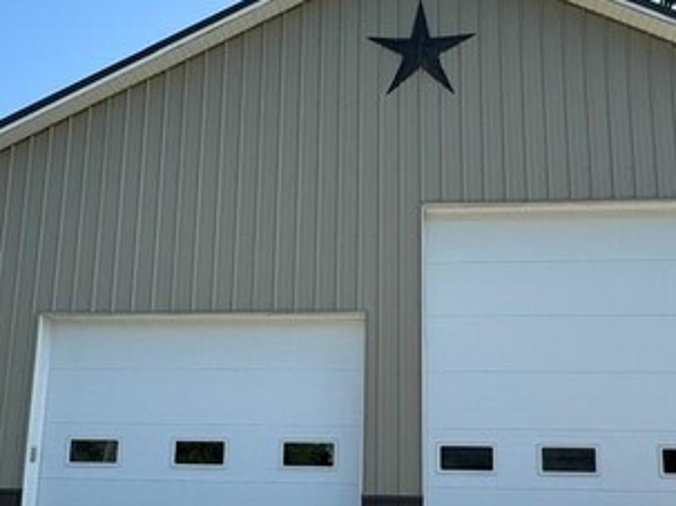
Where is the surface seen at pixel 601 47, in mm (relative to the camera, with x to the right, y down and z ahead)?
(2716, -2092, 7651)

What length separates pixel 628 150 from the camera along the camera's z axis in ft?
23.9

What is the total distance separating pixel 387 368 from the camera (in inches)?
276

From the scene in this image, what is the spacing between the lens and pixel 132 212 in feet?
26.1

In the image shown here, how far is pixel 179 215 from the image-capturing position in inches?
310

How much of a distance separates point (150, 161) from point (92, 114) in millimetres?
921

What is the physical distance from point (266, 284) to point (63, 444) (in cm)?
276

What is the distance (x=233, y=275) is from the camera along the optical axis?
757cm

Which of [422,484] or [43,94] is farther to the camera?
[43,94]

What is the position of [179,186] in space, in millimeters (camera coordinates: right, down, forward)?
(-1706, -700, 7974)

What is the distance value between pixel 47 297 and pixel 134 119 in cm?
219

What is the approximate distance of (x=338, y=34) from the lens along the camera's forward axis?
8221 millimetres

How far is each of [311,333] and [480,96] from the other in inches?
119

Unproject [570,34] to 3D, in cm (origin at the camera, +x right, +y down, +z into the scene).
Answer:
(242, -225, 775)

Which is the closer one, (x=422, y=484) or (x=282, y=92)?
(x=422, y=484)

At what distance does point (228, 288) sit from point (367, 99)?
2.50 m

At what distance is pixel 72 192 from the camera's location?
8.13 metres

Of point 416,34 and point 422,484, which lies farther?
point 416,34

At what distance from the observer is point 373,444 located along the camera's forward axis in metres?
6.84

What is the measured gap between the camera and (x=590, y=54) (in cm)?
765

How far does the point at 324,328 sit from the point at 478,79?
121 inches
